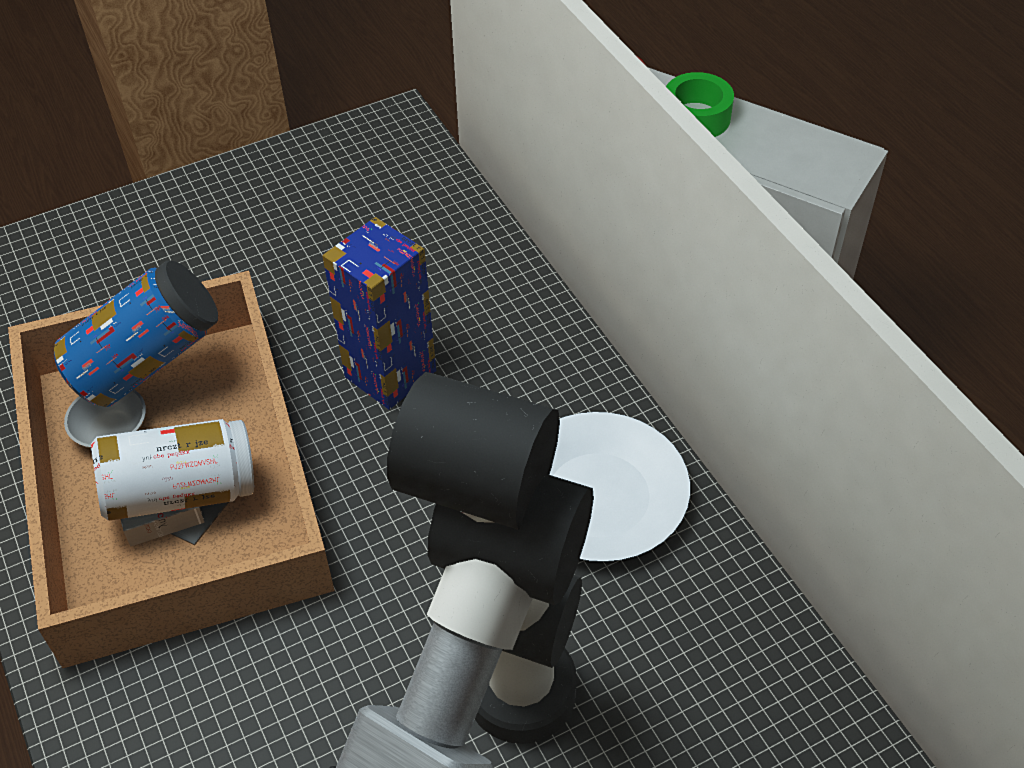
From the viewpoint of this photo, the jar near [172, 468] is 1.22 m away.
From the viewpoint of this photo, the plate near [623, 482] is 1.31 m away.
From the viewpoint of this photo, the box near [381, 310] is 1.27 m away.
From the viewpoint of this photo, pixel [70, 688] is 1.18 m away.
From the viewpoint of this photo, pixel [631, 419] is 1.34 m away.
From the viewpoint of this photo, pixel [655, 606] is 1.22 m away.
